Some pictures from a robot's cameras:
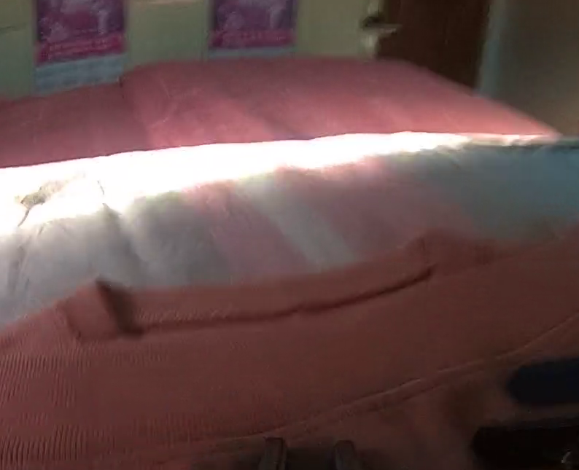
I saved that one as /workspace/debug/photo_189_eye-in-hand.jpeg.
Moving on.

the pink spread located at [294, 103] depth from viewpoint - 1.3 metres.
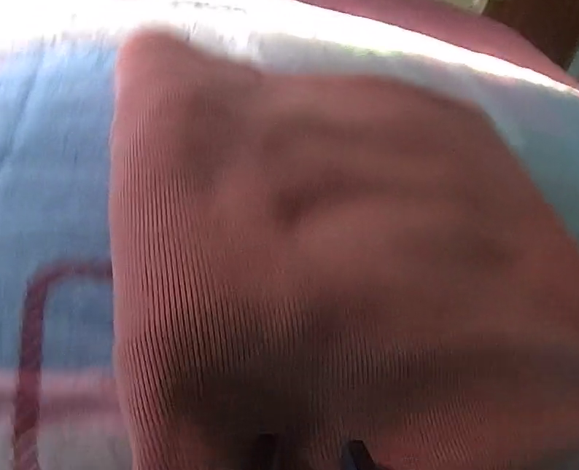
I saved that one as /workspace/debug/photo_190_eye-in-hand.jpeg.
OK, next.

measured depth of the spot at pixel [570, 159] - 0.5 metres.
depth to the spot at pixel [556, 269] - 0.3 metres.
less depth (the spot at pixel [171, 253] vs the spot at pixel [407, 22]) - The spot at pixel [171, 253].
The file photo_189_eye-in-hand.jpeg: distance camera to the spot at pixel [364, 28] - 2.7 metres.
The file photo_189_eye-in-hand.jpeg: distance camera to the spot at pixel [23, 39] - 1.9 metres.
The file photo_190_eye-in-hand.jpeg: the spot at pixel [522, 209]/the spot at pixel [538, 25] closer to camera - The spot at pixel [522, 209].
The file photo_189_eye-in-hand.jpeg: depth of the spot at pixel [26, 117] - 1.4 metres.
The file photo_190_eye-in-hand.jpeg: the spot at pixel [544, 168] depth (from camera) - 0.4 metres.
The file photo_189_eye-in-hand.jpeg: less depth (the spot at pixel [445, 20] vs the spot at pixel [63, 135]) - The spot at pixel [63, 135].
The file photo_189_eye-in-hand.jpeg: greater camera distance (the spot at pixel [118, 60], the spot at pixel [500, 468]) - The spot at pixel [118, 60].
